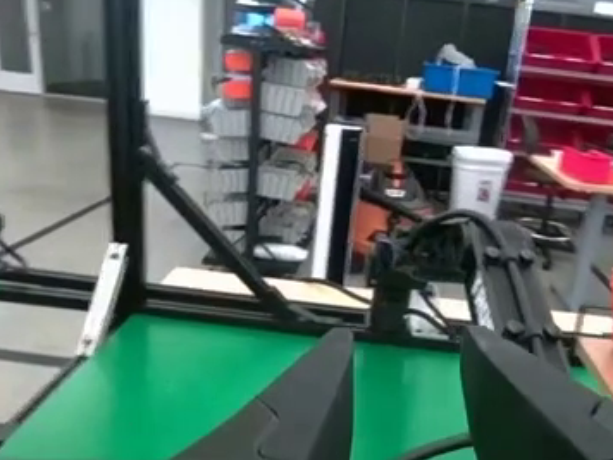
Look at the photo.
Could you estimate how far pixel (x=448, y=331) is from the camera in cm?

about 74.1 cm

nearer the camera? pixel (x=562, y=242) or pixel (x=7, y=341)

pixel (x=7, y=341)

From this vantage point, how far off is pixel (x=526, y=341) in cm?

about 33.0 cm

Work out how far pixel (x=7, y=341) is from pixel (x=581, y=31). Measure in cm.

about 354.0 cm

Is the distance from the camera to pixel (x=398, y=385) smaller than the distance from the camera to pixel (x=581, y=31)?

yes

